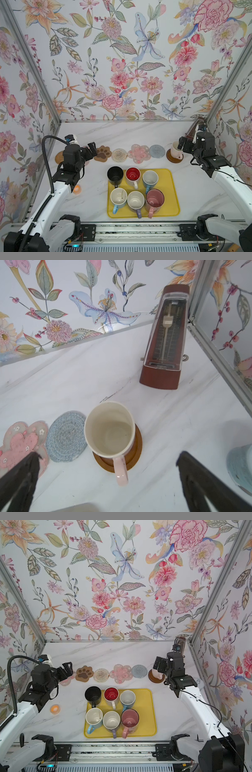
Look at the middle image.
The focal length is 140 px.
you're the gripper. is the brown metronome at column 164, row 343 less than 600 mm from your fingertips? Yes
How far left or right, up or down, and forward or back must the fingertips move to reach the pink handle at column 120, row 471? Use millimeters. A rough figure will do. Digits only. Positive means right and down and forward. [21, 112, 62]
